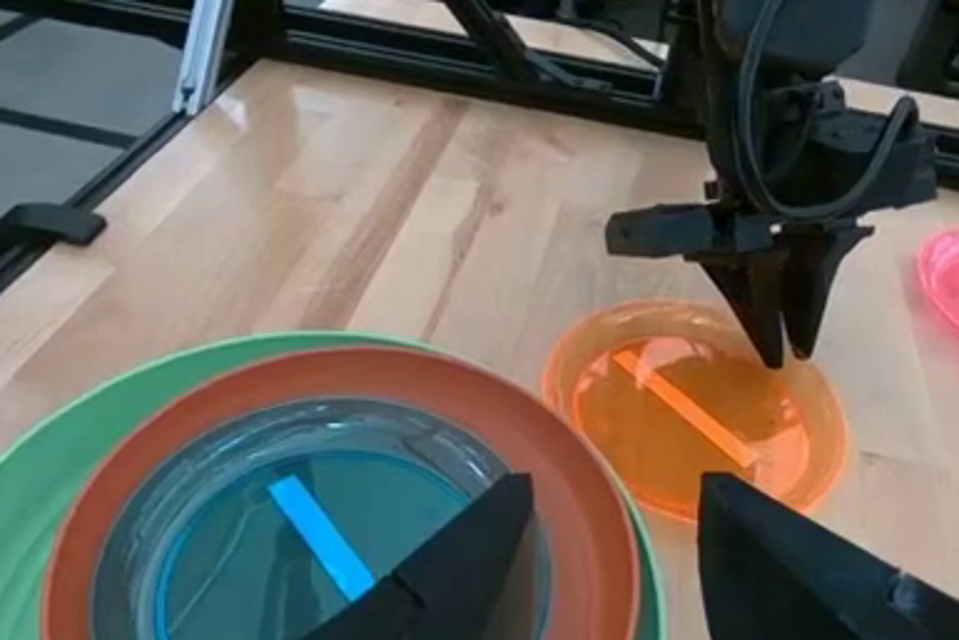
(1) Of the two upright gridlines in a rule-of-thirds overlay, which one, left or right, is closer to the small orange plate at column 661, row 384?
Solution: right
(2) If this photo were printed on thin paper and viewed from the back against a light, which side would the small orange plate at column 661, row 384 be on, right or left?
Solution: left
